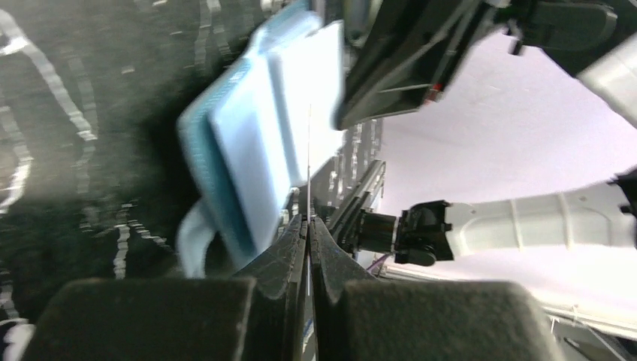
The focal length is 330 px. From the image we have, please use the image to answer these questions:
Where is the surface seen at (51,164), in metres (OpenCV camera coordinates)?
(-0.072, -0.005, 0.088)

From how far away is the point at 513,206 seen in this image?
42.0 cm

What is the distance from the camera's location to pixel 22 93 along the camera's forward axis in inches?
3.15

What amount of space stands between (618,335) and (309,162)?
865mm

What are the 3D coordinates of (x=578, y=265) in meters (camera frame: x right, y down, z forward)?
(0.576, 0.178, 0.695)

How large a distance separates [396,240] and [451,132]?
0.334 meters

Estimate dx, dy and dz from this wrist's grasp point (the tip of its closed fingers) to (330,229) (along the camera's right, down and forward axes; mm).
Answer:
(25, 39, 250)

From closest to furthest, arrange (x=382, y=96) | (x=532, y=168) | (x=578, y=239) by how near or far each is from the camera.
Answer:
(x=382, y=96) < (x=578, y=239) < (x=532, y=168)

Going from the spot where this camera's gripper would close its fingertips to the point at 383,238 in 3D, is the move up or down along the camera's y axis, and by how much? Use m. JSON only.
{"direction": "down", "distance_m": 0.067}

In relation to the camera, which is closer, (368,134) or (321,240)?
(321,240)

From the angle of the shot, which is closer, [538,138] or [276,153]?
[276,153]

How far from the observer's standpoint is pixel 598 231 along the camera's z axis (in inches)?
14.35

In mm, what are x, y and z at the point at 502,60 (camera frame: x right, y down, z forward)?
(368, -238, 622)

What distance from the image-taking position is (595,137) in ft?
2.008

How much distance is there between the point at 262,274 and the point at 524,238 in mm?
437

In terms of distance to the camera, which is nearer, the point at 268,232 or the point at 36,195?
the point at 36,195

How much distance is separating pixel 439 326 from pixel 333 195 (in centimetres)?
35.9

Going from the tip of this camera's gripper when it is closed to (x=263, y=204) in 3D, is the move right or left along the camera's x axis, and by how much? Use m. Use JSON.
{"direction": "left", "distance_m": 0.025}

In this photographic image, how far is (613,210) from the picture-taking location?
14.01 inches

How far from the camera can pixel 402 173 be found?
0.769m

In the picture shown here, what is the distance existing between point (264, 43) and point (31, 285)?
13.8 centimetres

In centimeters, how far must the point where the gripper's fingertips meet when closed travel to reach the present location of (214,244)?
4.8

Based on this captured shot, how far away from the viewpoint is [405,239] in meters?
0.471

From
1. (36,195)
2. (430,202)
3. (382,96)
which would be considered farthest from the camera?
(430,202)

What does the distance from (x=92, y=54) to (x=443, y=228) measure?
1.452 ft

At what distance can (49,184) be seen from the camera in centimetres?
8.9

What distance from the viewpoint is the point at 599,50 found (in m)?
0.255
